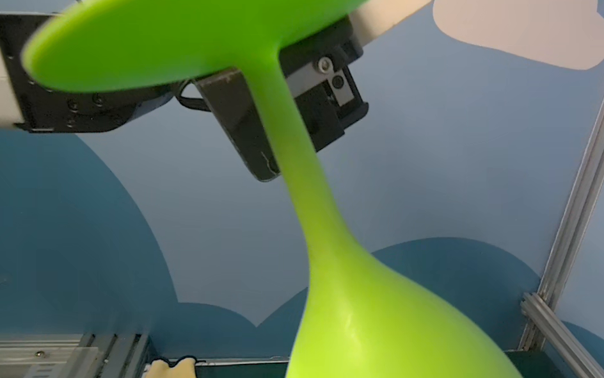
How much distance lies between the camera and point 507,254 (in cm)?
75.2

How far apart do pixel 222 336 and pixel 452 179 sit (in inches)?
18.46

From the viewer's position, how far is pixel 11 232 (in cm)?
71.2

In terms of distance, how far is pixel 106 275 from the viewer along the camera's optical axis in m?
0.739

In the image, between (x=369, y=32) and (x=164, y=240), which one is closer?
(x=369, y=32)

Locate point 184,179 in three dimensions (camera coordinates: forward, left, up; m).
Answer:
(0.691, 0.158, 0.009)

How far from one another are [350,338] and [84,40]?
69 mm

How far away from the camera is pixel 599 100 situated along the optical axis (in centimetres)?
66.0

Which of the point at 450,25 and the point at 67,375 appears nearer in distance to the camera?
the point at 450,25

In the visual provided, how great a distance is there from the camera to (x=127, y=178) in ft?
2.264

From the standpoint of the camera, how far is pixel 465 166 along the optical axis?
27.40 inches

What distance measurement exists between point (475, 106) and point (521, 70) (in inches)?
3.52

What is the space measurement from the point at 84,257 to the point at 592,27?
847 millimetres

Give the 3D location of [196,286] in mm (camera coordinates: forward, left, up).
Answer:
(751, 160, -150)

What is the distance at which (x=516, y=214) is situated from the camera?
72.8cm

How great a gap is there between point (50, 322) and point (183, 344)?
187mm

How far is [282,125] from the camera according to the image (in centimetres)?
9.4

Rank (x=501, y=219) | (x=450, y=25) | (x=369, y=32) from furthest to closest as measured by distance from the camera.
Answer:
(x=501, y=219)
(x=450, y=25)
(x=369, y=32)

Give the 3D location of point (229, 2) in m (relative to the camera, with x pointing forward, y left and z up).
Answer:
(0.077, 0.010, 0.028)

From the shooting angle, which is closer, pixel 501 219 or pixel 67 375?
pixel 67 375

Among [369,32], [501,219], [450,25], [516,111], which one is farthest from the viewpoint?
[501,219]

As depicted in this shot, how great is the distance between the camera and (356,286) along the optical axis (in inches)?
3.83

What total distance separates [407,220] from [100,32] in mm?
688
